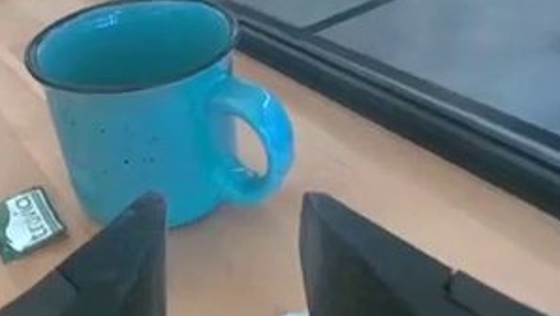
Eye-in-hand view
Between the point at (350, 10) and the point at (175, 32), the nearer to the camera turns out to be the point at (175, 32).
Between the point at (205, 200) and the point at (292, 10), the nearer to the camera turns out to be the point at (205, 200).
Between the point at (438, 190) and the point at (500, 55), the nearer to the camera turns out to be the point at (438, 190).
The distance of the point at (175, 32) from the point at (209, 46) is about three centimetres.
